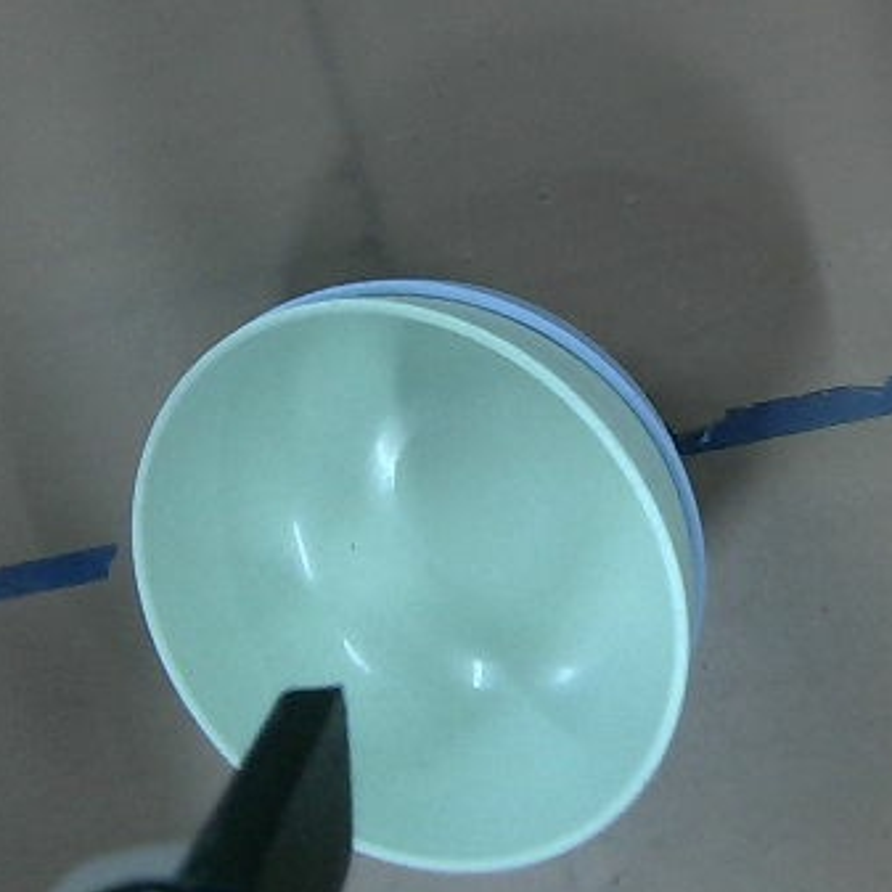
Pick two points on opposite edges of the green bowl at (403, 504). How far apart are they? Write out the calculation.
Physical span ≈ 13.2 cm
Opposite edges: (138, 583), (694, 583)
Apparent span = 694 - 138 = 556 px
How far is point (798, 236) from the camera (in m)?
0.313
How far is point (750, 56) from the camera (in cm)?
30.5
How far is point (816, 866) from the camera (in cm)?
34.9
